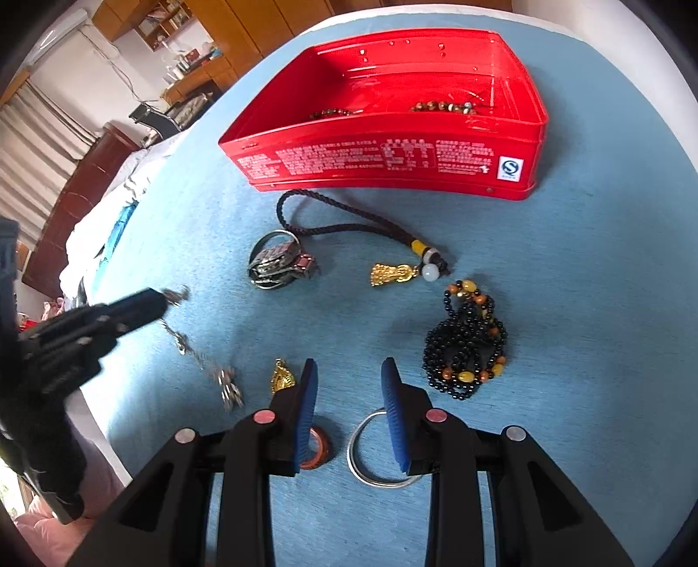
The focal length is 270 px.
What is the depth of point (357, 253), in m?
0.176
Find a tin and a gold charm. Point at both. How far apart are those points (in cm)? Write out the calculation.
Tin: at (371, 162), depth: about 16.6 cm
Gold charm: at (391, 273), depth: about 15.9 cm
Gap across the image: about 7.8 cm
Depth gap = 16.6 - 15.9 = 0.7 cm
Distance = sqrt(gap across the image^2 + depth gap^2) = sqrt(7.8^2 + 0.7^2) = 7.8 cm
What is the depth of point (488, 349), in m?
0.129
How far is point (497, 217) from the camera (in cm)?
15.3
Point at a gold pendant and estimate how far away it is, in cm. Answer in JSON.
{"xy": [283, 377], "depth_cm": 15.8}
